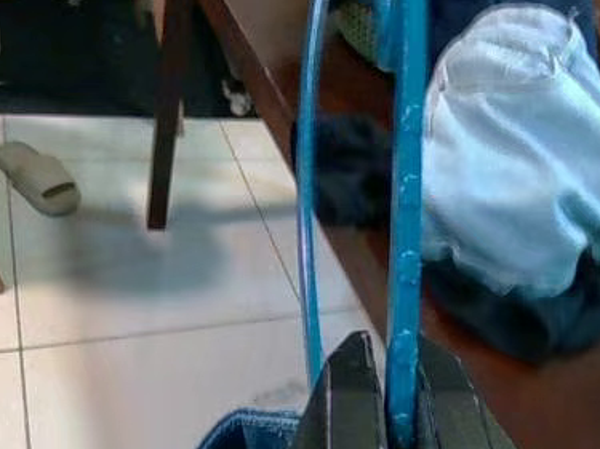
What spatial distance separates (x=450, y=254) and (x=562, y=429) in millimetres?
123

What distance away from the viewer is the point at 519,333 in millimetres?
393

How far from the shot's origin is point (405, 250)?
0.291ft

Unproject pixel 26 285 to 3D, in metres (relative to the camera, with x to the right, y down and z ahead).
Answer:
(-0.500, 0.112, 1.210)

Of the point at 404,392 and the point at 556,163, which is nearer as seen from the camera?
the point at 404,392

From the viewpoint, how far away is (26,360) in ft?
3.599

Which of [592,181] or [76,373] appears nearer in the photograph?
[592,181]

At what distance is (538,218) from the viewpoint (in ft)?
1.241

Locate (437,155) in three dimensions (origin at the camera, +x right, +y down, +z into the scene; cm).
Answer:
(8.9, -4.5, 42.1)

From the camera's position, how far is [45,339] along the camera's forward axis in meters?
1.137

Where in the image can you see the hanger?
(408, 208)

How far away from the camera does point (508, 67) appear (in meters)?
0.413

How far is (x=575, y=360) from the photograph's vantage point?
40.3 centimetres

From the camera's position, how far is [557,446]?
353 millimetres

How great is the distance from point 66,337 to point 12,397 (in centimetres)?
14.6

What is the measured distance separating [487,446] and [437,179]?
0.349 m

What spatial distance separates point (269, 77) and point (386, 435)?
53.5 cm

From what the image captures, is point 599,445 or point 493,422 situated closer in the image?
point 493,422
